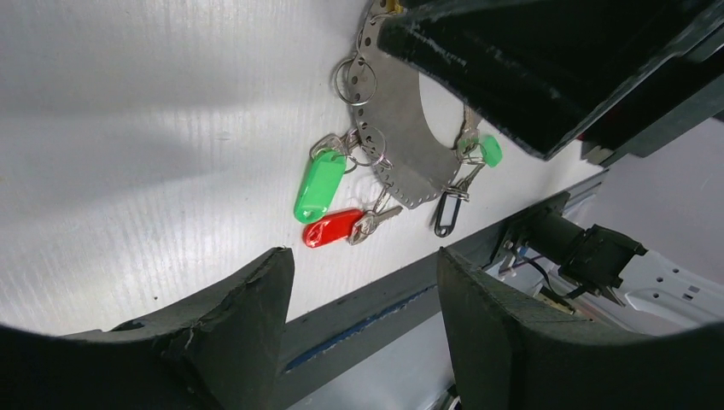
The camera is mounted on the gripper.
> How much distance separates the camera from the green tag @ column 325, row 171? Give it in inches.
About 8.3 in from the camera.
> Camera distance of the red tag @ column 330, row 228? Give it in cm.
24.4 cm or so.
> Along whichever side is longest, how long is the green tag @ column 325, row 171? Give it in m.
Maybe 0.047 m.
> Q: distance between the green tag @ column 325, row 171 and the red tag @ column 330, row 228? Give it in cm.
It's about 4.8 cm.
